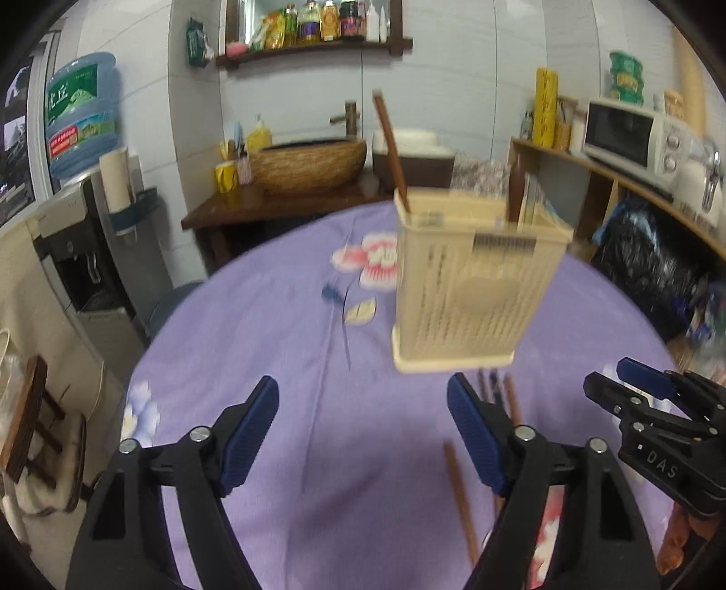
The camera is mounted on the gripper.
Q: Of point [176, 129] and point [311, 401], which one is farther from the camera?
a. point [311, 401]
b. point [176, 129]
A: b.
Q: What distance is point [352, 462] from the camera at?
a. 35cm
b. 20cm
A: b.
Q: Is point [245, 216] more distant from the camera than 39cm?
a. No
b. Yes
A: b.
Q: I'd like the distance from the camera to point [502, 331].
a. 24cm
b. 11cm
c. 50cm
A: a.
Q: Judge whether point [353, 523] lies more than 40cm away from the camera.
a. No
b. Yes
A: a.
Q: How far away from the viewer does point [484, 162] sit?
a. 40cm
b. 126cm
c. 71cm
d. 23cm
A: c.
